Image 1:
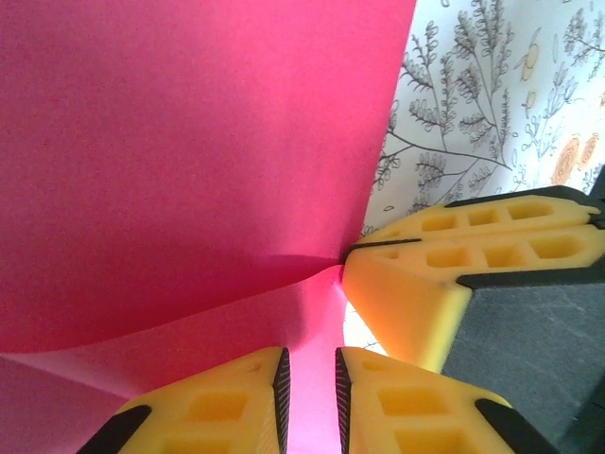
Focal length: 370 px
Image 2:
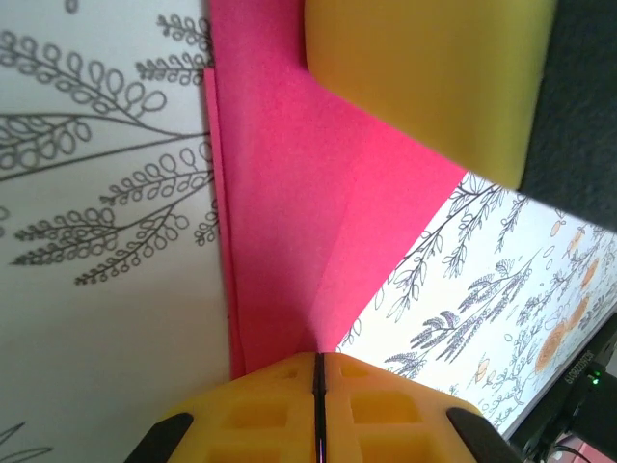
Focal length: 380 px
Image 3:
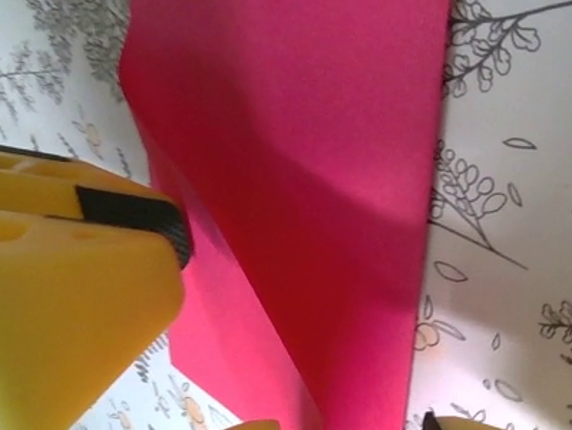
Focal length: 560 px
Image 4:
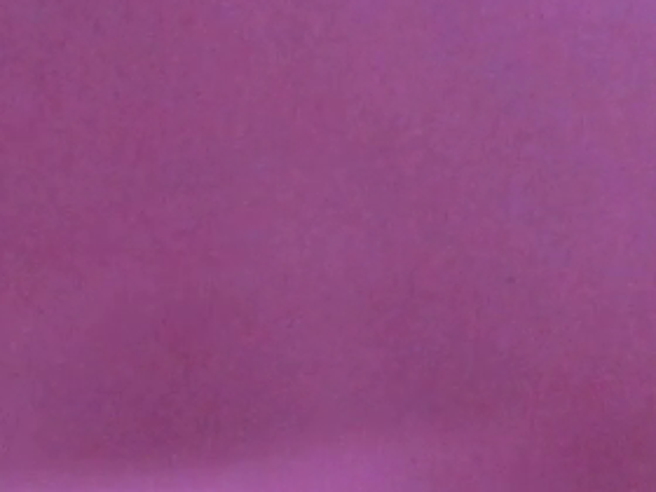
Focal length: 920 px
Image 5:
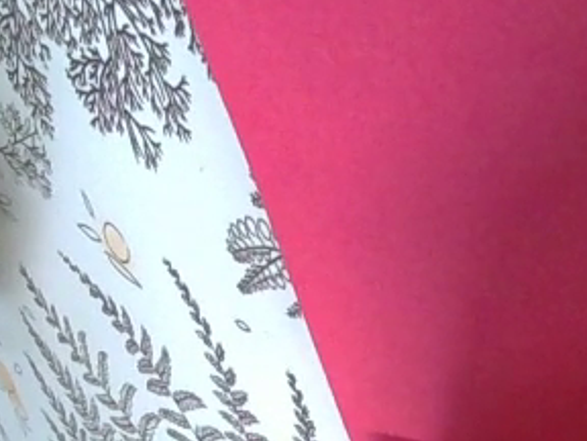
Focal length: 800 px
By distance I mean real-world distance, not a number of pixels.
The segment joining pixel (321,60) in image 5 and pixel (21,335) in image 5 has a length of 15.6 cm.
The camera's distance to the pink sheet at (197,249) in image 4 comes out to 7.9 cm.
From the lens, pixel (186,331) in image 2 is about 6.9 cm away.
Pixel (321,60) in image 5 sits 7.6 cm from the camera.
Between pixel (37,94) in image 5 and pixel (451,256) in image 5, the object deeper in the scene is pixel (37,94) in image 5.
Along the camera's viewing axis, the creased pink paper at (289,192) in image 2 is 7.1 cm out.
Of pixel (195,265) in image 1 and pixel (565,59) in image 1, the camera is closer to pixel (195,265) in image 1.
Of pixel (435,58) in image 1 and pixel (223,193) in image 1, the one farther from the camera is pixel (435,58) in image 1.
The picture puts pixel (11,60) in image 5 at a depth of 14.0 cm.
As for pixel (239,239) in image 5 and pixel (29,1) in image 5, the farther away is pixel (29,1) in image 5.
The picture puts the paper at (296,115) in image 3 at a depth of 11.0 cm.
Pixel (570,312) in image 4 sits 8.8 cm from the camera.
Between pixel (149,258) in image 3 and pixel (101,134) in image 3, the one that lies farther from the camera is pixel (101,134) in image 3.
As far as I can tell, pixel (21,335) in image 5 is 20.9 cm from the camera.
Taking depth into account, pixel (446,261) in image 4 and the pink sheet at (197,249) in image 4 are 2.2 cm apart.
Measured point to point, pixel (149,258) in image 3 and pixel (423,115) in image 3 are 5.3 cm apart.
